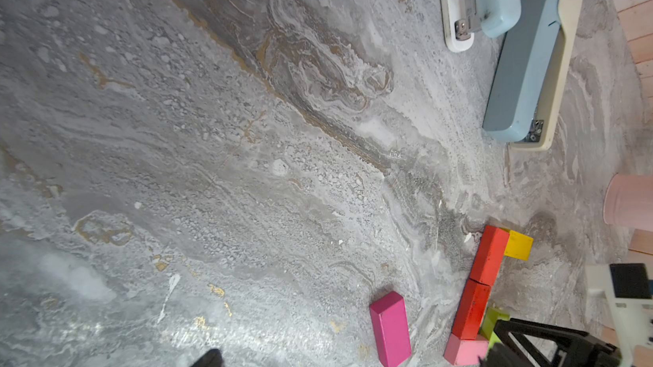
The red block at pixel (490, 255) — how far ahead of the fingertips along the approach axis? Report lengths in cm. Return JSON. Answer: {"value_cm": 16.9}
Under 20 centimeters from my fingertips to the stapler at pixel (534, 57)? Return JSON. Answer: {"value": false}
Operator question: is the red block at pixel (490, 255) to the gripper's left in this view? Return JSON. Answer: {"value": false}
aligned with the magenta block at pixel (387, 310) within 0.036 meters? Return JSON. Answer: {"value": false}
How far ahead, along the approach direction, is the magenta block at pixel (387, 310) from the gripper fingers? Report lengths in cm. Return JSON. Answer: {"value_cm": 9.9}
